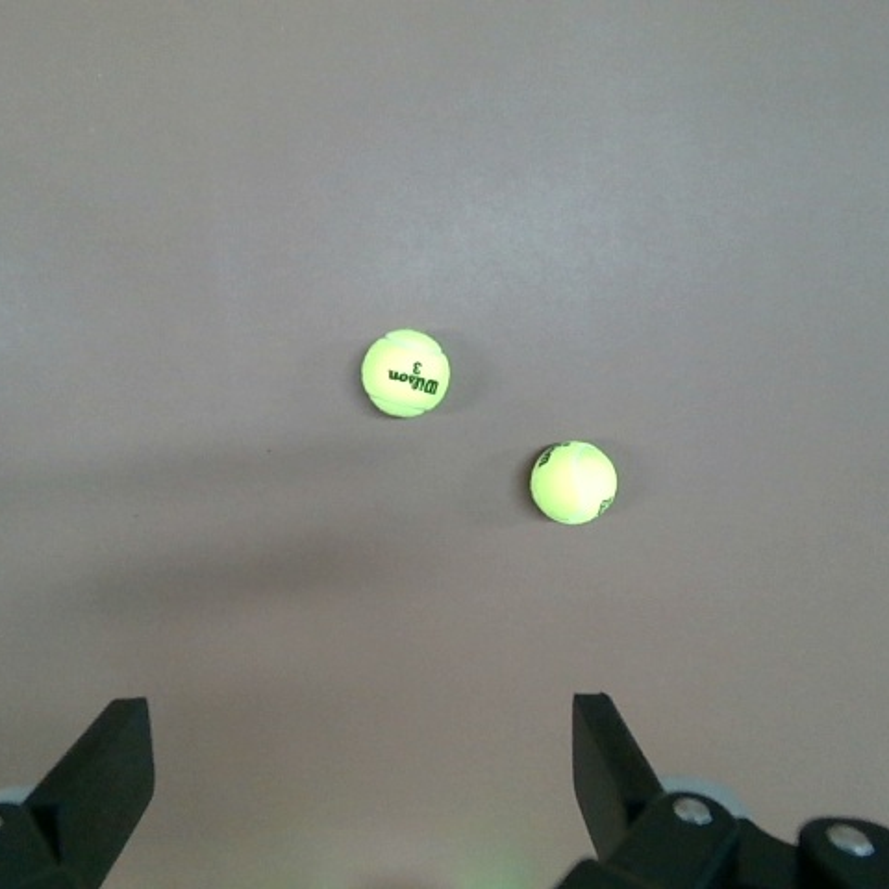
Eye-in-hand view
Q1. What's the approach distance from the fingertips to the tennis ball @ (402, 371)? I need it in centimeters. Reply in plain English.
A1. The tennis ball @ (402, 371) lies ahead of the gripper tips, along the gripper axis, by 39.0 cm.

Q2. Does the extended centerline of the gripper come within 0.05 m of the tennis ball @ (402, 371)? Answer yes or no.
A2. no

